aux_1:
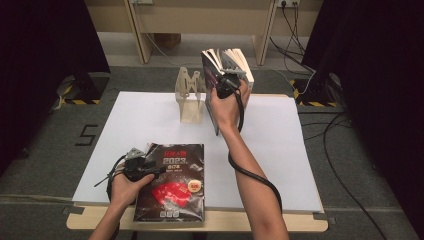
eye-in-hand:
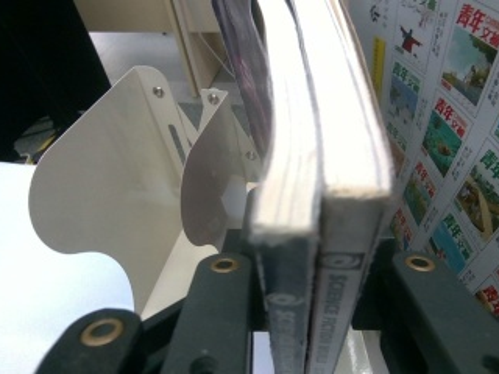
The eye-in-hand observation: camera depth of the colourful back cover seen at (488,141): 11 centimetres
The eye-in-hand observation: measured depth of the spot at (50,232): 21 centimetres
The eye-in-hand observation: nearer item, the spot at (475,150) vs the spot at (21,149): The spot at (475,150)
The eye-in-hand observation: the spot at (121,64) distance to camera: 207 centimetres
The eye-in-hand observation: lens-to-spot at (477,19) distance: 10 centimetres
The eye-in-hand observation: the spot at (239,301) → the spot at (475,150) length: 11 centimetres
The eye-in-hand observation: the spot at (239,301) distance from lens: 6 centimetres
